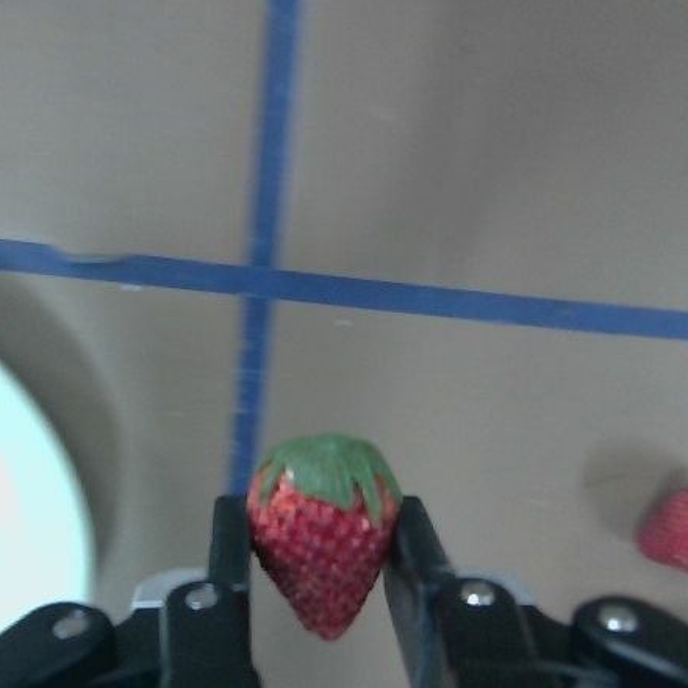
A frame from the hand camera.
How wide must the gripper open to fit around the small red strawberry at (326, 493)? ~2.9 centimeters
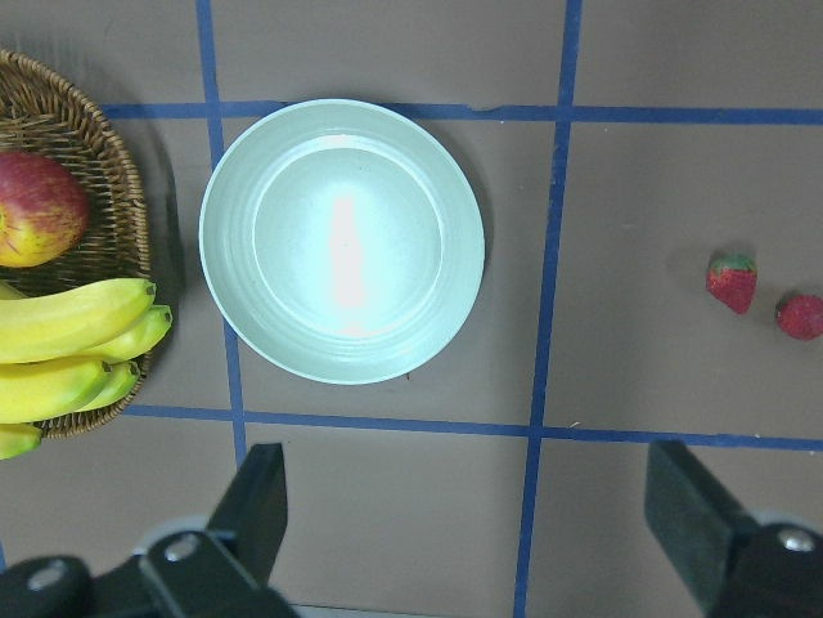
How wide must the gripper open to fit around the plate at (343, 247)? ~19.5 centimeters
